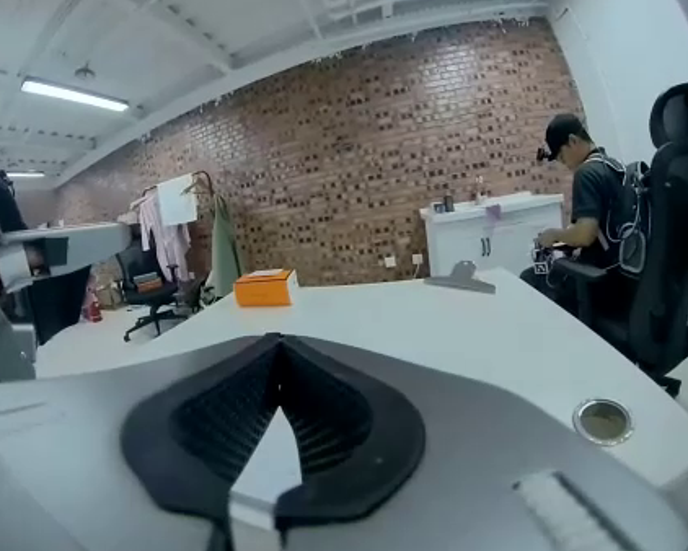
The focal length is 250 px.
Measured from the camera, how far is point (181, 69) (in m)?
1.695

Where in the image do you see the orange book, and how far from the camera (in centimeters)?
(268, 284), 59.5 centimeters

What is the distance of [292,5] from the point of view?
1329mm

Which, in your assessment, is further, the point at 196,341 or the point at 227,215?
the point at 227,215

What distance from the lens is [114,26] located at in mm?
751

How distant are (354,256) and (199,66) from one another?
272.8cm

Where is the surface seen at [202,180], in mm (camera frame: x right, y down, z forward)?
(-1349, -889, 1981)

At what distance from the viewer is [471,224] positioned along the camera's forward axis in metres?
1.675

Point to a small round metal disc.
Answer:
(604, 421)

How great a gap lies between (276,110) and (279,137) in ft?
0.969

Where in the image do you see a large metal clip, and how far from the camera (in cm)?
(462, 281), 57.7 cm

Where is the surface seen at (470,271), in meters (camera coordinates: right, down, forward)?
(0.293, -0.001, 0.575)

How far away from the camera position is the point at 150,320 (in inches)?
79.83

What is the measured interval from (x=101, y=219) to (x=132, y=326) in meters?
2.333

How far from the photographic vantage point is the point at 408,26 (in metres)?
1.528

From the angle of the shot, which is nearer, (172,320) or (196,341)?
(196,341)

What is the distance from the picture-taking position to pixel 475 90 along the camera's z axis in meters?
1.722

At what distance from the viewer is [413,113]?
1858 mm

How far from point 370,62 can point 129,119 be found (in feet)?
10.903

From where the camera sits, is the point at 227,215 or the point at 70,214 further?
the point at 70,214
